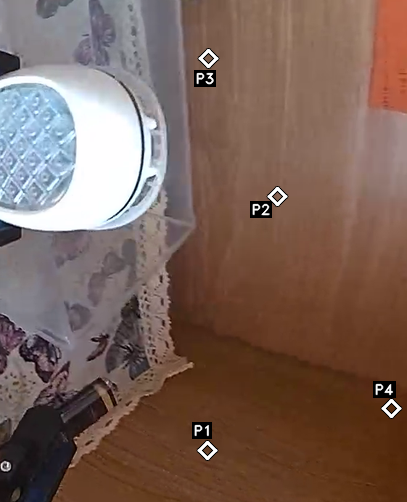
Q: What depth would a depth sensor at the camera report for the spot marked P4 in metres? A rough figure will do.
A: Roughly 0.47 m.
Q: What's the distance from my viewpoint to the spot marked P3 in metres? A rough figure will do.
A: Roughly 0.41 m.
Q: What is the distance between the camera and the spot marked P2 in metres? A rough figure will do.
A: Roughly 0.46 m.
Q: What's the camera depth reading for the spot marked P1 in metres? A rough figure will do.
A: Roughly 0.43 m.
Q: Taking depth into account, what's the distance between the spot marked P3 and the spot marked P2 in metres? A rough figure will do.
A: Roughly 0.16 m.
